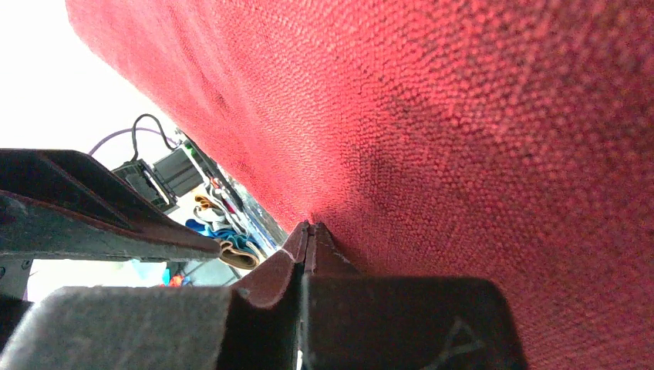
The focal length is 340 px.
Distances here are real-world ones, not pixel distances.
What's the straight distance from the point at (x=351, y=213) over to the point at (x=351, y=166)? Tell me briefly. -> Around 0.9 inches.
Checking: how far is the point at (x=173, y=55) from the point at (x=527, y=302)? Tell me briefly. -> My estimate is 7.1 inches.
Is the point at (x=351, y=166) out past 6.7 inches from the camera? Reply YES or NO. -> NO
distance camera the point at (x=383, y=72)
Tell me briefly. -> 2.7 inches, roughly.
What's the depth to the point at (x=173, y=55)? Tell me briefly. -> I'd say 6.6 inches.
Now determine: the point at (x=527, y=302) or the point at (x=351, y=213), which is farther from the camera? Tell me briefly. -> The more distant is the point at (x=351, y=213).
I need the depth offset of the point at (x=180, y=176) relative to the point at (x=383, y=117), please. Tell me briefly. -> 15.5 inches.
